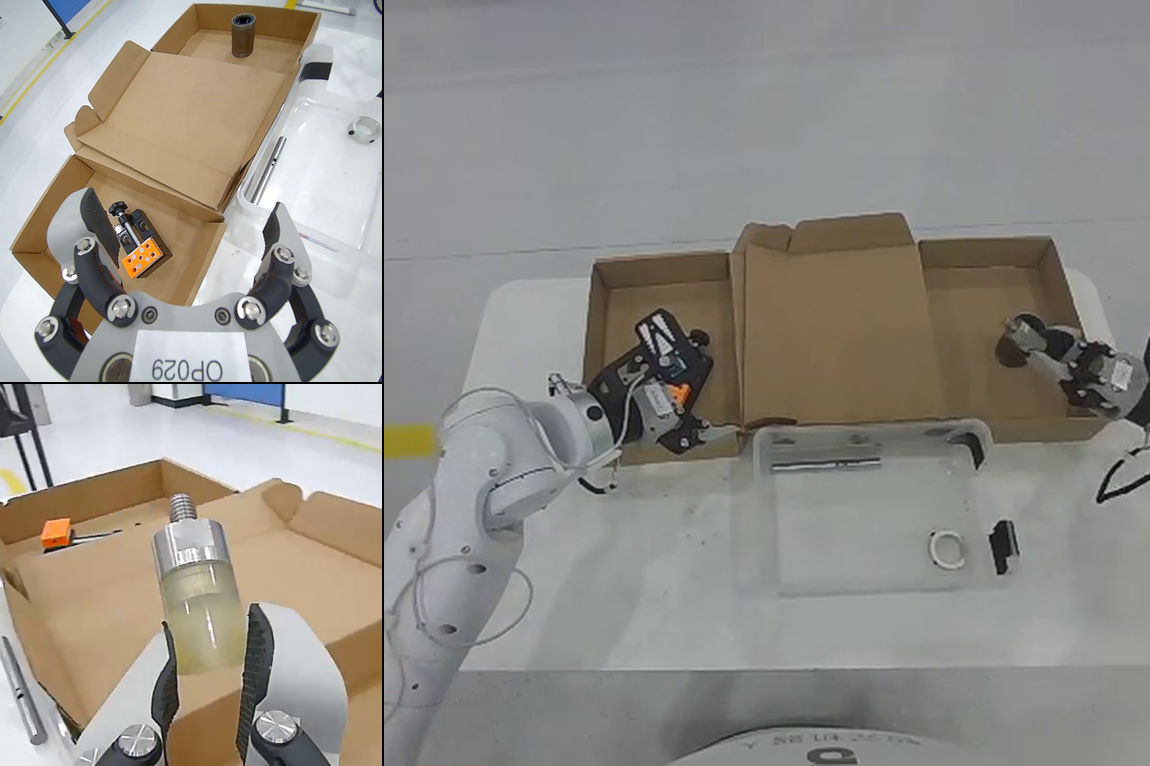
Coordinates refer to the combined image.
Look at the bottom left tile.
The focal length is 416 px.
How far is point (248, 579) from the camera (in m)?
0.40
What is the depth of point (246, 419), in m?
3.75
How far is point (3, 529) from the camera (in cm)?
60.1
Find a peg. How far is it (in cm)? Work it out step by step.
Pixel: (197, 585)
Edge pixels: (159, 589), (234, 576)
Span in the image = sqrt((234 - 159)^2 + (589 - 576)^2) = 76 px
True span: about 2.3 cm
Distance from the camera = focal length * true span / span in the image = 416 * 2.3 / 76 = 12.6 cm
